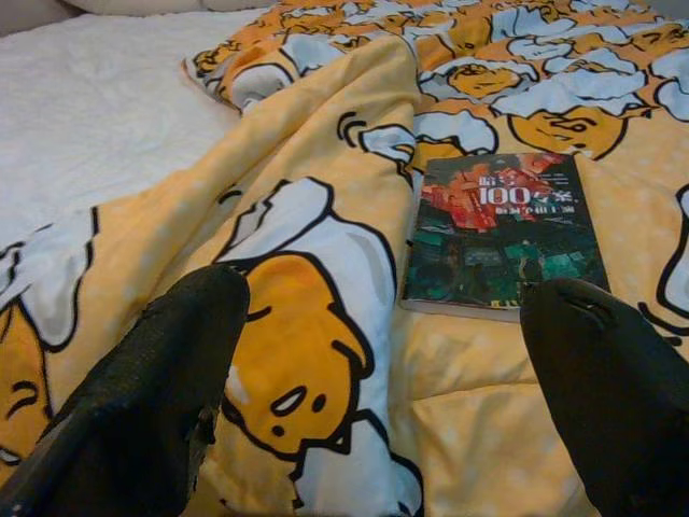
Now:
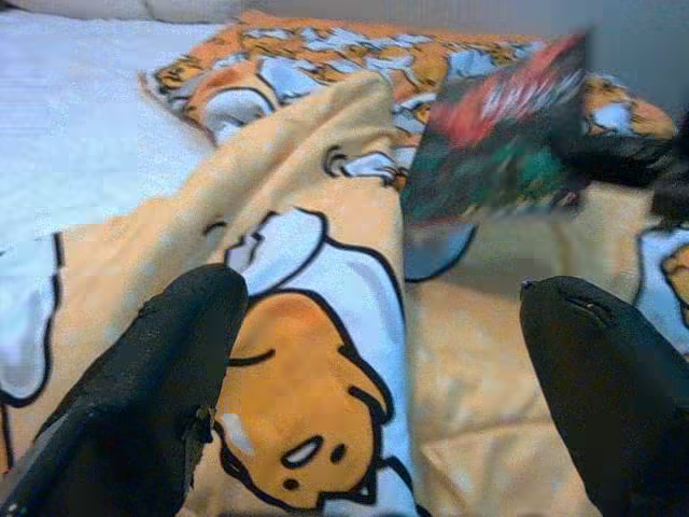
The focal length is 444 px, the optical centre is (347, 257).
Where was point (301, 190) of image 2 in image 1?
[314, 158]
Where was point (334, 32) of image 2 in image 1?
[375, 4]
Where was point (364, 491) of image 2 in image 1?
[339, 440]
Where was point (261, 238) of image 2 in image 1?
[270, 205]
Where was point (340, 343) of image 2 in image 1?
[331, 301]
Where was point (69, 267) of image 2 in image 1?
[102, 234]
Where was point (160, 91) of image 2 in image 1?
[198, 74]
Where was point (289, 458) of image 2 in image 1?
[277, 406]
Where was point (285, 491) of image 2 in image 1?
[273, 437]
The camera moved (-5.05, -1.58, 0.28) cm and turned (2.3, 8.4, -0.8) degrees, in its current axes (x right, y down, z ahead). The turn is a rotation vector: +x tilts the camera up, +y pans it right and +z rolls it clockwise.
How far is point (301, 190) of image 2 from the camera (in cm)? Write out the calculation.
Same point in image 1: (314, 158)
Lens distortion: small
Without the rotation = (314, 158) rotated by (-2.3, -8.4, 0.8) degrees = (249, 174)
Disparity in x = 249 - 301 = -52 px
Pixels from centre = 249 - 347 = -98 px
Depth = (focal length · move right - pixels from centre · move ahead) / disparity = (444 · (-5.05) - (-98) · 0.28) / (-52) = (-2242.2 - (-27.44)) / (-52) = -2214.76 / (-52) = 42.6 cm
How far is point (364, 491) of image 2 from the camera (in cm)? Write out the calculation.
Same point in image 1: (339, 440)
Lens distortion: small
Without the rotation = (339, 440) rotated by (-2.3, -8.4, 0.8) degrees = (270, 463)
Disparity in x = 270 - 364 = -94 px
Pixels from centre = 270 - 347 = -77 px
Depth = (focal length · move right - pixels from centre · move ahead) / disparity = (444 · (-5.05) - (-77) · 0.28) / (-94) = (-2242.2 - (-21.56)) / (-94) = -2220.64 / (-94) = 23.6 cm
